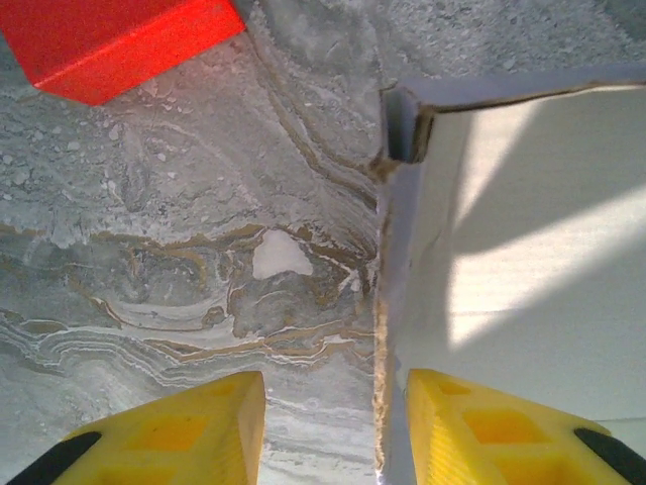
Could you tell me how far apart the paper box located at (525, 253) and the red block located at (112, 35) really are?
=> The distance of the paper box located at (525, 253) from the red block located at (112, 35) is about 143 mm.
Which one is closer to the lens, the red block located at (112, 35) or the spot at (591, 100), in this image?
=> The red block located at (112, 35) and the spot at (591, 100) differ in depth, and the closer of them is the red block located at (112, 35).
Looking at this photo, what's the depth of the paper box located at (525, 253)?
=> Measured from the camera, the paper box located at (525, 253) is 136 mm away.
How far is the tabletop located at (152, 253) from where the picture was taken?
=> Along the camera's viewing axis, the tabletop located at (152, 253) is 144 mm out.
Could you work out the distance between the spot at (195, 124) and the tabletop located at (152, 253)?
=> Measured point to point, the spot at (195, 124) and the tabletop located at (152, 253) are 49 mm apart.
How far is the spot at (526, 252) to the spot at (465, 233)?
=> The straight-line distance between the spot at (526, 252) and the spot at (465, 233) is 23 mm.
Can you tell how far the spot at (197, 65) is from the camera?
=> The range from the camera to the spot at (197, 65) is 134 mm.
